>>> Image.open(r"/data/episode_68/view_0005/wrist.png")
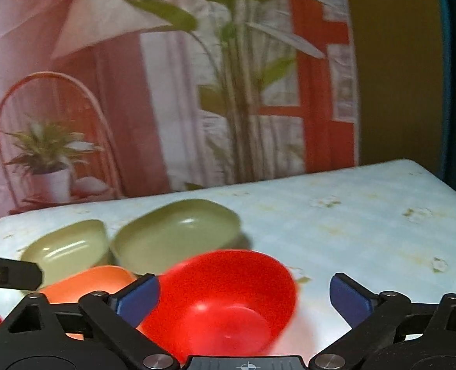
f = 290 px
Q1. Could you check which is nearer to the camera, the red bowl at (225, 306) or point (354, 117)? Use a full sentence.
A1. In the comparison between the red bowl at (225, 306) and point (354, 117), the closer to the camera is the red bowl at (225, 306).

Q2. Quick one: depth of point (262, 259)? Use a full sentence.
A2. The camera sees point (262, 259) at a depth of 233 mm.

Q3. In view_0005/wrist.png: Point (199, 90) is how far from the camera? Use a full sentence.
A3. Relative to the camera, point (199, 90) sits at a depth of 538 mm.

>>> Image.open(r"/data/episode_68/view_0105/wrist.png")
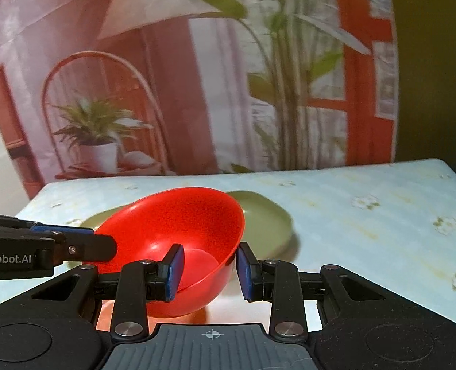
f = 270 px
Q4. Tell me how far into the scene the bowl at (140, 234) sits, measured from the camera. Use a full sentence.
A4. Seen from the camera, the bowl at (140, 234) lies at a depth of 200 mm.

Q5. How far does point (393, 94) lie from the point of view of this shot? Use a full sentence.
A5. Point (393, 94) is at a depth of 436 mm.

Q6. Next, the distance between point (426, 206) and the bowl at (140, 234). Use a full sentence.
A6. The distance separating point (426, 206) and the bowl at (140, 234) is roughly 399 mm.

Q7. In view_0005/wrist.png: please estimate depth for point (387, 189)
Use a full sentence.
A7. The photo places point (387, 189) at a depth of 408 mm.

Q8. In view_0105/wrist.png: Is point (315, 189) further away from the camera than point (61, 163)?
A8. No.

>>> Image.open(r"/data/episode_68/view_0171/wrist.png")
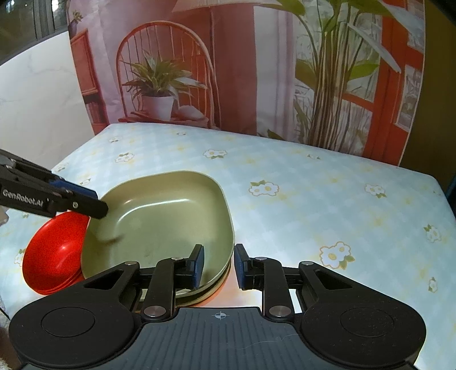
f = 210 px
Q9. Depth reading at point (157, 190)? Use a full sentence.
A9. Measured from the camera, point (157, 190) is 230 mm away.

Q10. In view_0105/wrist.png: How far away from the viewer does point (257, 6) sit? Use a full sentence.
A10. Along the camera's viewing axis, point (257, 6) is 421 mm out.

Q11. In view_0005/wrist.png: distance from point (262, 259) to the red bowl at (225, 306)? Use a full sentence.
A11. From point (262, 259) to the red bowl at (225, 306) it is 56 mm.

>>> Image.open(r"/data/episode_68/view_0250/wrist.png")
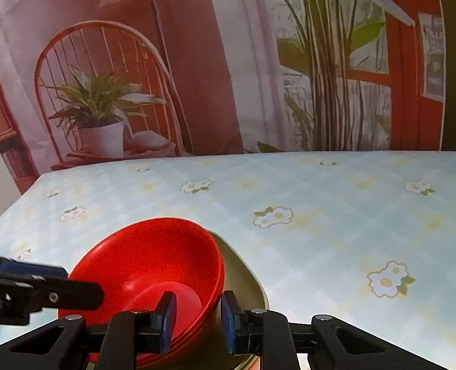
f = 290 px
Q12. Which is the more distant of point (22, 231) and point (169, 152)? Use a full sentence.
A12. Comparing how far point (22, 231) and point (169, 152) are from the camera, the farther is point (169, 152).

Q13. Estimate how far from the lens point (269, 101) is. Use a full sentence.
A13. Looking through the camera, point (269, 101) is about 525 mm away.

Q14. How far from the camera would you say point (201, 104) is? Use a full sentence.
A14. In camera coordinates, point (201, 104) has a depth of 565 mm.

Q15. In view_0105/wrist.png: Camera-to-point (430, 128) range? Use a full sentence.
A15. The camera is separated from point (430, 128) by 447 mm.

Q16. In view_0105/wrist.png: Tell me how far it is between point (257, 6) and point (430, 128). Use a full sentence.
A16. The direct distance between point (257, 6) and point (430, 128) works out to 425 mm.

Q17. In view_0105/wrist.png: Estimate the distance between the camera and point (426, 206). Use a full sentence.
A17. In camera coordinates, point (426, 206) has a depth of 338 mm.

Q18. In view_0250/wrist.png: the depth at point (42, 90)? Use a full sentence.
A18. The depth of point (42, 90) is 635 mm.

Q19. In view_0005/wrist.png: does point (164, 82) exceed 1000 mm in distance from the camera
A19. No.

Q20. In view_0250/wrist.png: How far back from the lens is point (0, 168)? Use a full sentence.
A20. Looking through the camera, point (0, 168) is about 929 mm away.

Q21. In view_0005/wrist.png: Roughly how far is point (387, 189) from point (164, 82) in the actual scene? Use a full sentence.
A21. As the crow flies, point (387, 189) to point (164, 82) is 443 mm.

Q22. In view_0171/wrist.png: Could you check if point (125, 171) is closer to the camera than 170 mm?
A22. No.

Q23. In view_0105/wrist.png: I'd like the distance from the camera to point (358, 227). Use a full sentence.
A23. Point (358, 227) has a depth from the camera of 337 mm.

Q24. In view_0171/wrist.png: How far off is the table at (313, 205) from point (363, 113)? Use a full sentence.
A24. Measured point to point, point (363, 113) and the table at (313, 205) are 279 mm apart.

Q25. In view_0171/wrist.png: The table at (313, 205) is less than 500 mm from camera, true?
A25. Yes.

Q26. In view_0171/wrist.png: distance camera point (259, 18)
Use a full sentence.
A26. The range from the camera to point (259, 18) is 338 mm.

